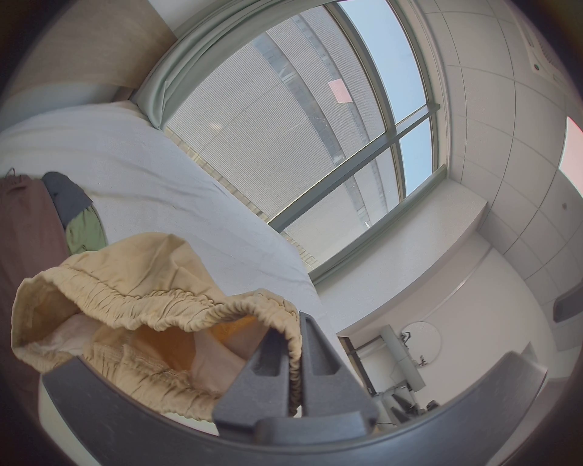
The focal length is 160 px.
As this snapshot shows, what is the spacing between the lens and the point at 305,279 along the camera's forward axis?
131.8cm

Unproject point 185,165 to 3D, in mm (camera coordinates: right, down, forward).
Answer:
(-619, -397, 765)

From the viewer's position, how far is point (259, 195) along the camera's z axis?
1423 millimetres

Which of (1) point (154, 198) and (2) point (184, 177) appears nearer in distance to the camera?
(1) point (154, 198)

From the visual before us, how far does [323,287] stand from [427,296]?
5.373ft

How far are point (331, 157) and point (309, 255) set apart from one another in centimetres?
122.7

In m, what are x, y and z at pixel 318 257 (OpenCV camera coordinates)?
(0.369, 0.326, 2.130)

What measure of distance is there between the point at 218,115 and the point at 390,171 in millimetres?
1891

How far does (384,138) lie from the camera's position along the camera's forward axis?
1.358 metres

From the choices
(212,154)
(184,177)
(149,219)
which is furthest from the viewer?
(212,154)

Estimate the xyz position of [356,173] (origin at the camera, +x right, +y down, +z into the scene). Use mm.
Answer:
(680, -622, 1502)

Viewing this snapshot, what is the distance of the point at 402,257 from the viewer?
5.640 ft

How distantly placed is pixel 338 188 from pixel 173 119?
1.544m

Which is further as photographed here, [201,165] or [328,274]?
[328,274]

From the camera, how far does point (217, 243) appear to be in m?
0.630

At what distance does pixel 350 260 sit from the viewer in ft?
6.775

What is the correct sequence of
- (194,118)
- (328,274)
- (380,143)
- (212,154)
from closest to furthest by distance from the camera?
(194,118) → (212,154) → (380,143) → (328,274)

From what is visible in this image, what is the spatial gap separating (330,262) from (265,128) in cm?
170.7

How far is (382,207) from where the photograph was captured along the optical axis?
196.3 centimetres

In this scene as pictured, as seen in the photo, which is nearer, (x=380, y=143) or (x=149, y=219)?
(x=149, y=219)

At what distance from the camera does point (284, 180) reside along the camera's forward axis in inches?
55.98

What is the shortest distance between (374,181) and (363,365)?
8.495 ft

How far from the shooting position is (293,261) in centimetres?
137.1
